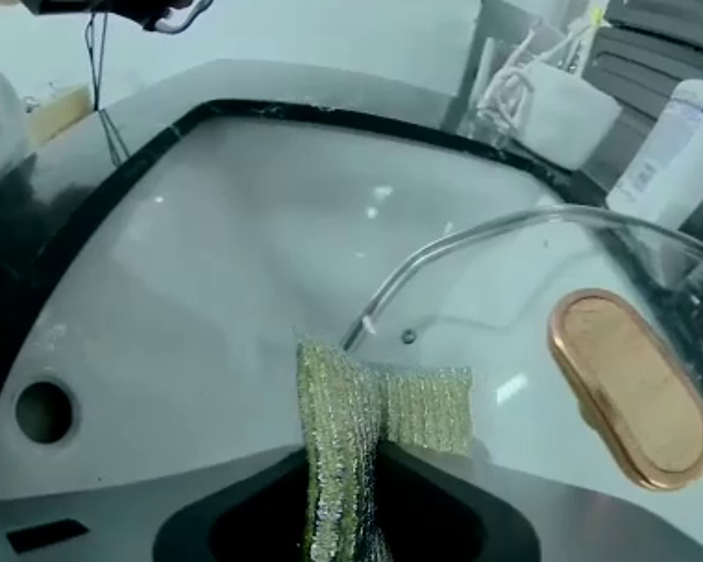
How far would I have to move to get from the point at x=598, y=211 to the point at x=450, y=276 in a straight line in cm? Return JSON.
=> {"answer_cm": 12.9}
50 cm — is the point at x=474, y=346 closer than that to the camera? Return JSON.
=> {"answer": true}
distance from camera to the point at x=478, y=268 in cm? Return JSON.
=> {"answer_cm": 23.6}
Please identify which of the point at x=598, y=211 and the point at x=413, y=171 is nearest the camera. Return JSON.
=> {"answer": "point at x=598, y=211"}
